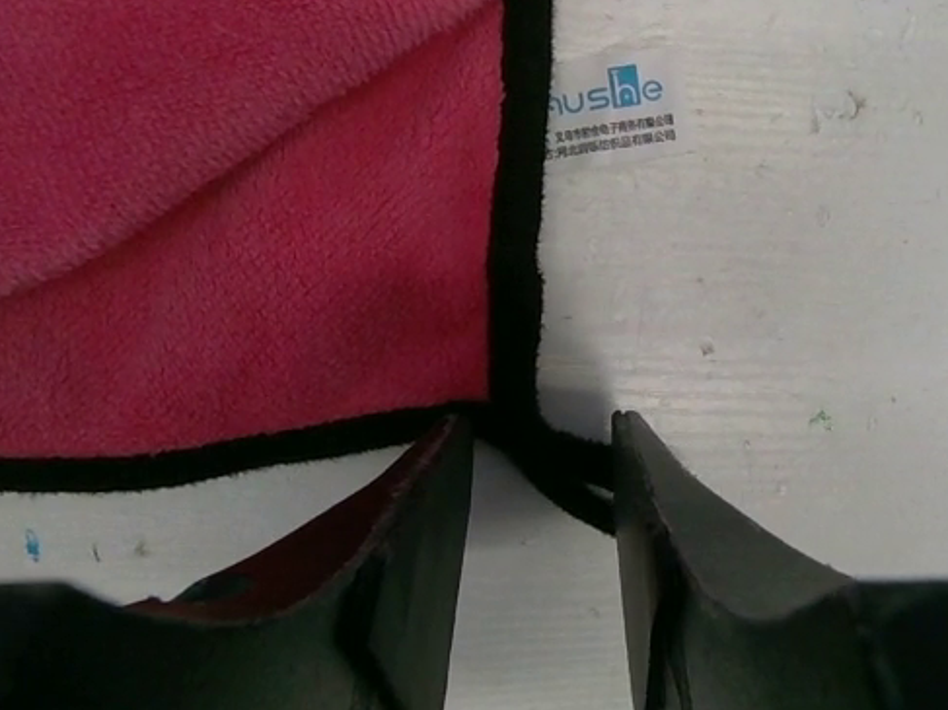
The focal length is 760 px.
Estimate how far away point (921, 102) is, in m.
0.16
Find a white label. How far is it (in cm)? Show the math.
Location: (618, 100)
Edge pixels: (549, 114), (683, 97)
Apparent size = sqrt((683 - 549)^2 + (114 - 97)^2) = 135 px
Real size: about 2.6 cm
Distance from the camera = focal length * real size / apparent size = 760 * 2.6 / 135 = 14.6 cm
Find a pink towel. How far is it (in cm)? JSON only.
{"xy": [250, 67], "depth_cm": 12.0}
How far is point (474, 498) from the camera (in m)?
0.10
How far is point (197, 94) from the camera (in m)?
0.12
